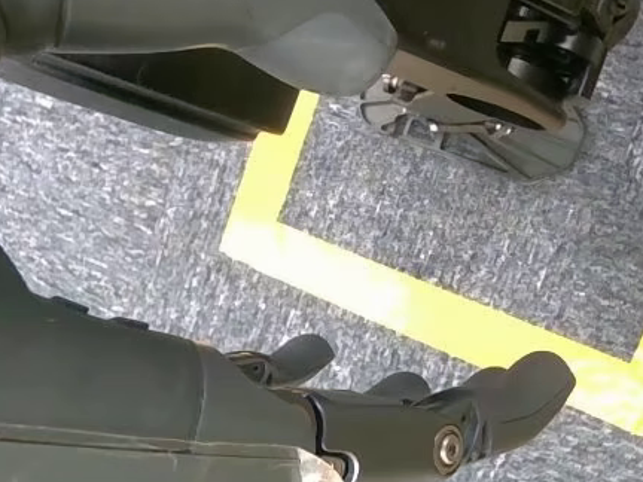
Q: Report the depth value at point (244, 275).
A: 0.818m
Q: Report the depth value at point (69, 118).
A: 0.937m
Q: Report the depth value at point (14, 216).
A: 0.981m
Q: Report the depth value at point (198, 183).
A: 0.847m
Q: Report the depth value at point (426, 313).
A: 0.719m
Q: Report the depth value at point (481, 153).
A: 0.676m
